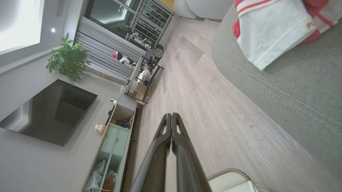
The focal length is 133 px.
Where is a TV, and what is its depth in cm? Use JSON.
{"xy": [45, 112], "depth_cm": 180.7}
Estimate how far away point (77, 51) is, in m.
2.832
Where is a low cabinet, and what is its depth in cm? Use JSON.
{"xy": [112, 141], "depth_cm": 174.7}
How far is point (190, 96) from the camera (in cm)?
113.7
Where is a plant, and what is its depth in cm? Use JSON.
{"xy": [68, 60], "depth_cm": 271.2}
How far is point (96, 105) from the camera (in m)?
2.441
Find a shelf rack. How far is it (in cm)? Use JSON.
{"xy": [144, 74], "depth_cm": 310.1}
